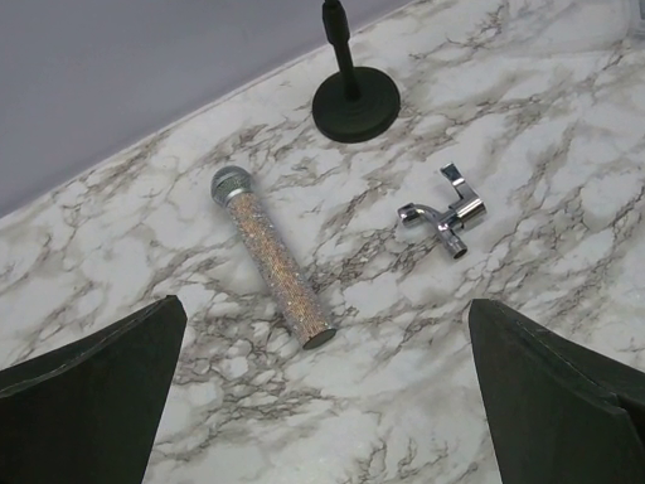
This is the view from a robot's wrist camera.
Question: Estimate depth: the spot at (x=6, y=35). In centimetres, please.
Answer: ~51.9 centimetres

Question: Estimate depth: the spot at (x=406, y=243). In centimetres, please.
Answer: ~52.7 centimetres

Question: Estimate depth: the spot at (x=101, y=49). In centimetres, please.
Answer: ~57.0 centimetres

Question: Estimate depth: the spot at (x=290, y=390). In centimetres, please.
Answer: ~49.0 centimetres

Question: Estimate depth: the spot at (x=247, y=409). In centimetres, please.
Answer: ~49.2 centimetres

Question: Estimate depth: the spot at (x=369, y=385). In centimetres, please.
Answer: ~47.4 centimetres

